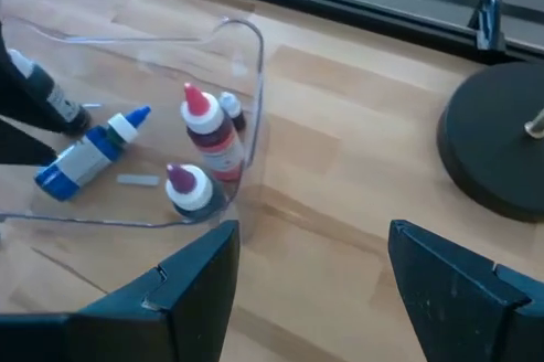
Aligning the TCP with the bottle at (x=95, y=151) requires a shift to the left.
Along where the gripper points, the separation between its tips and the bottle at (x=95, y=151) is 227 millimeters.
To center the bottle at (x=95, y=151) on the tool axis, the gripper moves 191 millimeters to the left and 39 millimeters down.
